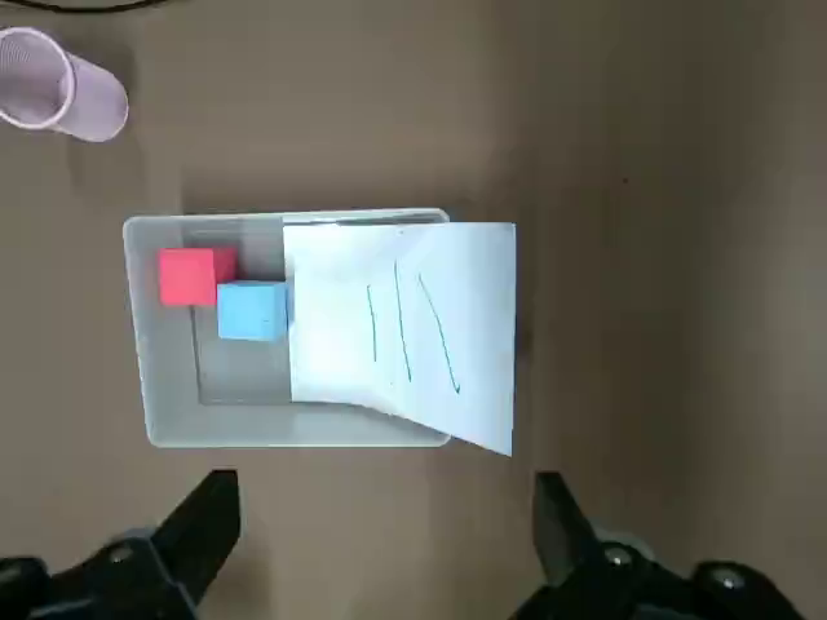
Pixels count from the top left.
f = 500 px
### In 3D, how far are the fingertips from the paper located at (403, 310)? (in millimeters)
409

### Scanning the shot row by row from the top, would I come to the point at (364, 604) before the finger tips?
no

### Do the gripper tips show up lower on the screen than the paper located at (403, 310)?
yes

